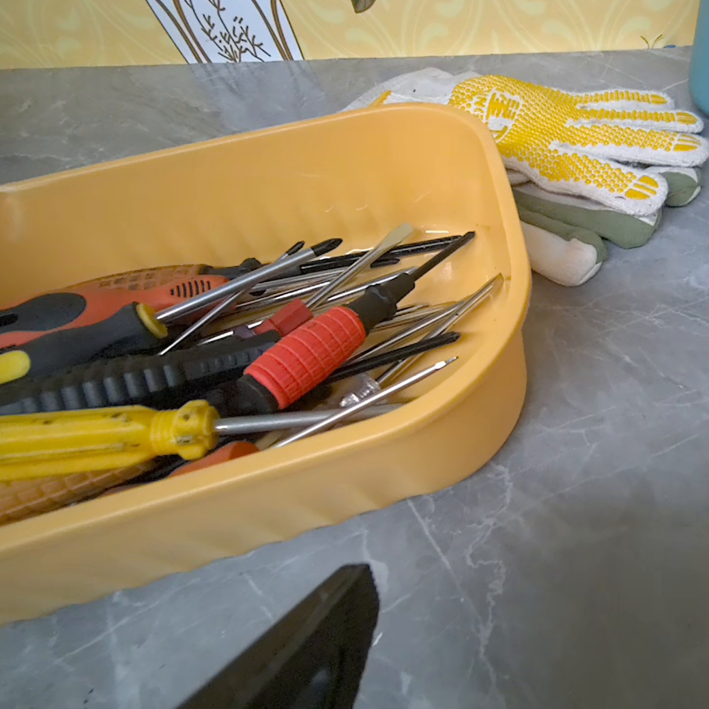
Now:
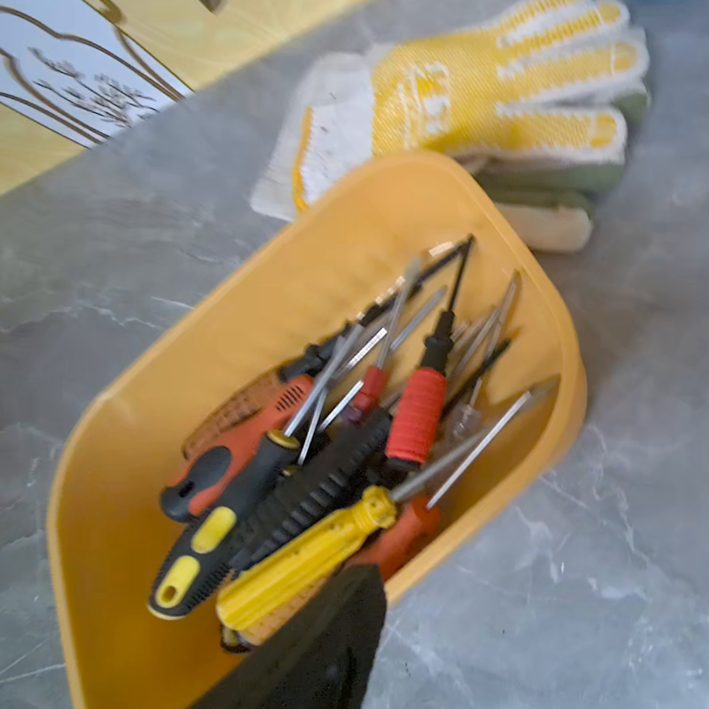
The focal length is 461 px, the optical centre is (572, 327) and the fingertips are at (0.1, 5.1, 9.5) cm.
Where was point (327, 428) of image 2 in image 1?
[211, 341]
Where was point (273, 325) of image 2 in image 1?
[228, 219]
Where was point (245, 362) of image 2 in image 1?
[175, 243]
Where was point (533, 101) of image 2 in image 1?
[588, 149]
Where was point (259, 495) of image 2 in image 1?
[75, 361]
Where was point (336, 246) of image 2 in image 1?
[335, 171]
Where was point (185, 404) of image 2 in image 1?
[83, 250]
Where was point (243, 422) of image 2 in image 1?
[125, 290]
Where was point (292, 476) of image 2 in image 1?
[130, 359]
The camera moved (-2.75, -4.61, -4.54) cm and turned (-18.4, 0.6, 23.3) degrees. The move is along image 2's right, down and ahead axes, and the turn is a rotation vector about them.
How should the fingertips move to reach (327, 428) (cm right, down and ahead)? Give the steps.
In image 1: (211, 341)
Lens distortion: small
Without the rotation = (211, 341) rotated by (18.4, -0.6, -23.3) degrees = (212, 340)
Parallax in x = 212 − 327 = -115 px
Pixels from centre = 212 − 572 = -360 px
Depth = (focal length × move right − pixels from centre × move ahead) / parallax = (461 × (-2.75) − (-360) × (-4.54)) / (-115) = (-1267.75 − 1634.4) / (-115) = -2902.15 / (-115) = 25.2 cm
Right of the camera ≈ -13.4 cm
Down from the camera ≈ 5.2 cm
From the fingertips = (right, down, depth) − fingertips = (-13.4, 5.2, 25.2) − (0.1, 5.1, 9.5) = (-13.5, 0.1, 15.7) cm
Between the fingers? no
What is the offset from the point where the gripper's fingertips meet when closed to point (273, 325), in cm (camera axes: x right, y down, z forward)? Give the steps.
In image 1: (228, 219)
Lens distortion: small
Without the rotation = (228, 219) rotated by (18.4, -0.6, -23.3) degrees = (145, 218)
Parallax in x = 145 − 273 = -128 px
Pixels from centre = 145 − 572 = -427 px
Depth = (focal length × move right − pixels from centre × move ahead) / parallax = (461 × (-2.75) − (-427) × (-4.54)) / (-128) = (-1267.75 − 1938.58) / (-128) = -3206.33 / (-128) = 25.0 cm
Right of the camera = (x − centre x) × depth / focal length = (273 − 572) × 25.0 / 461 = -16.2 cm
Down from the camera = (y − centre y) × depth / focal length = (325 − 327) × 25.0 / 461 = -0.1 cm
From the fingertips = (right, down, depth) − fingertips = (-16.2, -0.1, 25.0) − (0.1, 5.1, 9.5) = (-16.3, -5.2, 15.5) cm
Between the fingers? no
